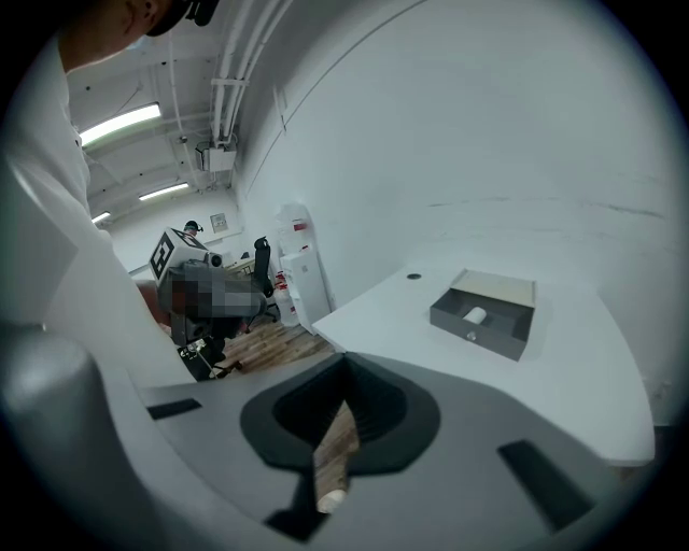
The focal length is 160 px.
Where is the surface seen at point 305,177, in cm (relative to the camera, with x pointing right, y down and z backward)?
(-33.0, -83.0, -123.3)

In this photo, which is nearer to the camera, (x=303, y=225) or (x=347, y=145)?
(x=347, y=145)

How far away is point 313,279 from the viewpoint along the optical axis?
1.550 m

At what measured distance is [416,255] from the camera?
0.777 m

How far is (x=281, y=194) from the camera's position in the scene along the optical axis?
1640 millimetres

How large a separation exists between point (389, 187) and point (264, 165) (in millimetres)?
1891

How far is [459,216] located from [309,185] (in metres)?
1.127

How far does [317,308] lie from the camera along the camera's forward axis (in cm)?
162.5

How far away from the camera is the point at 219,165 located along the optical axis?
2.345 m

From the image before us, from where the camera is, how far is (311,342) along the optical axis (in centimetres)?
155.6

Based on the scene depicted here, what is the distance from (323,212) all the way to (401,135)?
780mm

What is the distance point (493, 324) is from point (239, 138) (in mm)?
3899

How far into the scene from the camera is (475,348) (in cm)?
28.4

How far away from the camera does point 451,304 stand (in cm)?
41.8

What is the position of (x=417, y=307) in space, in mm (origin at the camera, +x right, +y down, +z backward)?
(228, 99, -484)

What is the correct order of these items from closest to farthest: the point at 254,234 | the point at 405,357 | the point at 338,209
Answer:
1. the point at 405,357
2. the point at 338,209
3. the point at 254,234

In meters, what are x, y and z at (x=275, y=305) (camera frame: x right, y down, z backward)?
(-1.042, 0.441, -2.328)

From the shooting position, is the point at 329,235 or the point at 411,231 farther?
the point at 329,235

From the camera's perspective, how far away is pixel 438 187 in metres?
0.579

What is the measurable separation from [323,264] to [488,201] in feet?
4.212

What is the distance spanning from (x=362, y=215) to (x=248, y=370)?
1649 mm

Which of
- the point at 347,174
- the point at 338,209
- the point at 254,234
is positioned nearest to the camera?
the point at 347,174

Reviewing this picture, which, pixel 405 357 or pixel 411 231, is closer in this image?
pixel 405 357
